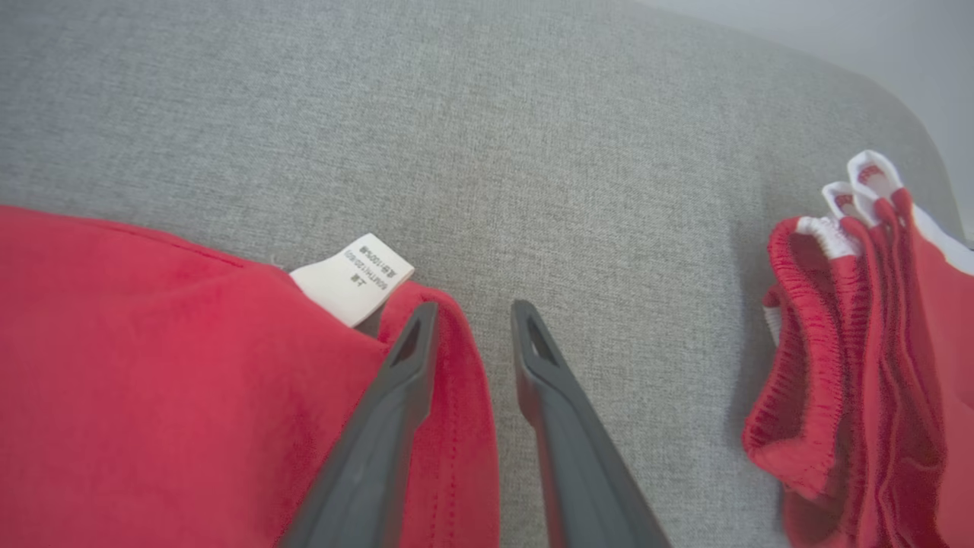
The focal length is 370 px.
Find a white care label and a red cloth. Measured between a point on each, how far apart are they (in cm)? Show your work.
White care label: at (350, 282), depth: about 12.2 cm
Red cloth: at (187, 377), depth: about 11.2 cm
Gap in the image plane: about 5.6 cm
Depth gap = 12.2 - 11.2 = 1.0 cm
Straight-line distance = sqrt(gap in the image plane^2 + depth gap^2) = sqrt(5.6^2 + 1.0^2) = 5.7 cm
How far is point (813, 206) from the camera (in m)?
0.179
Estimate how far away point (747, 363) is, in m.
0.148
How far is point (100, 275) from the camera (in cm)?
11.4
